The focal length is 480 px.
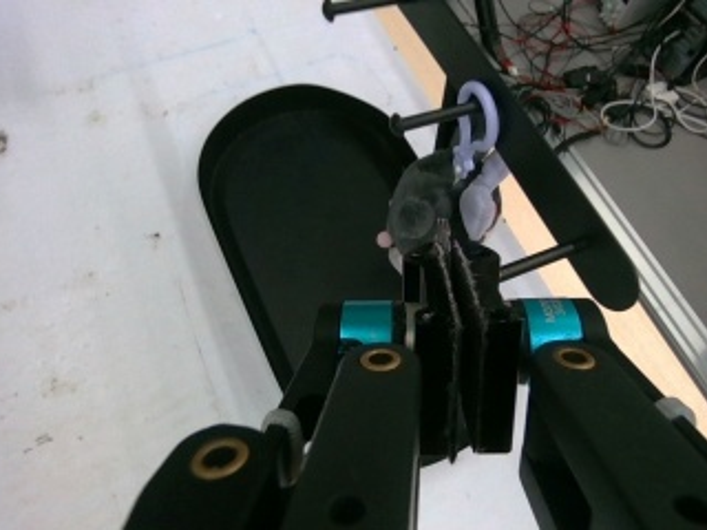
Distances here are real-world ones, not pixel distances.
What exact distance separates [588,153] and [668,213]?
0.25 metres

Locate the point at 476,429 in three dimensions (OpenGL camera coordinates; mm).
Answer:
(22, -29, -84)

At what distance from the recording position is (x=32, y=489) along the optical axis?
0.30 metres

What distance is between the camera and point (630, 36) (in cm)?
137.5

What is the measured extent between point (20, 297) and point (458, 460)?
1.026ft

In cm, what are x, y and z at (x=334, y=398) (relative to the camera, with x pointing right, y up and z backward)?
(-0.2, -1.7, -6.2)

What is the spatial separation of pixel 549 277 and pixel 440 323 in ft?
1.02

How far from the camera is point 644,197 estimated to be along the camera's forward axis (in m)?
1.17

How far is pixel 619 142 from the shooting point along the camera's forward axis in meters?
1.23

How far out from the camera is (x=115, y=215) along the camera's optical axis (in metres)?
0.37

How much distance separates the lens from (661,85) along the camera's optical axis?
1271 mm

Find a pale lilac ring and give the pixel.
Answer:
[478, 109]

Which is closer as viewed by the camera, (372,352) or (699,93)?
(372,352)

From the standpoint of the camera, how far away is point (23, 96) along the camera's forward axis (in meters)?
0.42

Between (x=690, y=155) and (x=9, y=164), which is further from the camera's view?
(x=690, y=155)

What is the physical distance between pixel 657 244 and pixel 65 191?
3.979 feet

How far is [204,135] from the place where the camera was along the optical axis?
0.40 meters

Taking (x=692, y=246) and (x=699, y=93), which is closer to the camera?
(x=692, y=246)
